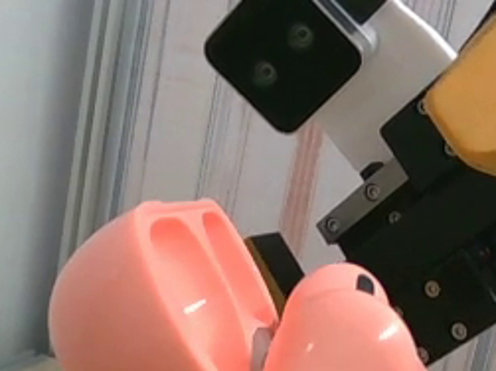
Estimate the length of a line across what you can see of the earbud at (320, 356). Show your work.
True span ≈ 1.4 cm
Edges: (267, 356), (415, 356)
Apparent span = 415 − 267 = 148 px
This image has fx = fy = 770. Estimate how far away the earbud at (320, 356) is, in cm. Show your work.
Depth = focal length × true span ÷ apparent span = 770 × 1.4 ÷ 148 = 7.3 cm
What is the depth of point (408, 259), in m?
0.240
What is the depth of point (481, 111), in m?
0.140
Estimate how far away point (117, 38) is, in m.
0.868
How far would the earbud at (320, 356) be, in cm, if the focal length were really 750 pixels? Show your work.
Depth = focal length × true span ÷ apparent span = 750 × 1.4 ÷ 148 = 7.1 cm
